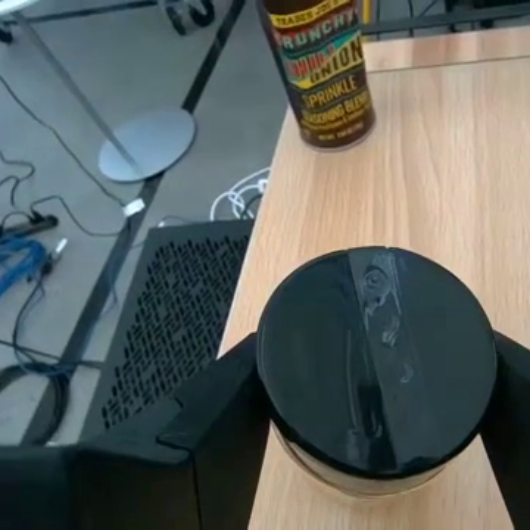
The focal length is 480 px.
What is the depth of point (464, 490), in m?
0.175
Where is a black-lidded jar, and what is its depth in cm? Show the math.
Position in the image: (376, 367)
Edge pixels: (256, 362), (496, 362)
Size in the image = 496 - 256 = 240 px
True size ~ 4.4 cm
Depth = focal length * true size / size in the image = 480 * 4.4 / 240 = 8.8 cm
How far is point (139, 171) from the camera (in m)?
1.752
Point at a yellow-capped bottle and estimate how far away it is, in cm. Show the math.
Position in the image: (321, 74)
Edge pixels: (282, 76), (364, 65)
Size in the image = sqrt((364 - 282)**2 + (76 - 65)**2) = 83 px
True size ~ 4.5 cm
Depth = focal length * true size / size in the image = 480 * 4.5 / 83 = 26.0 cm
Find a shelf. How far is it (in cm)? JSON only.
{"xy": [521, 192], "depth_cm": 24.1}
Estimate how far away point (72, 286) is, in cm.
154.2
